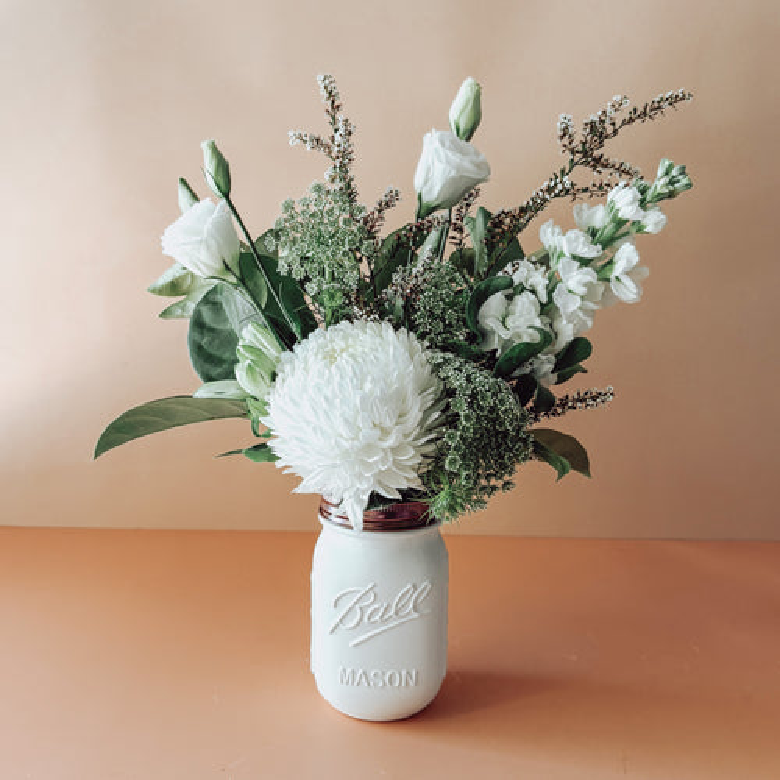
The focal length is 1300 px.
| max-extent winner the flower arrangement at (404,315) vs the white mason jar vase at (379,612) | flower arrangement |
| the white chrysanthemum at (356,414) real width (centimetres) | 12.6 |
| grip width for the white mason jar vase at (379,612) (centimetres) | 10.7 |
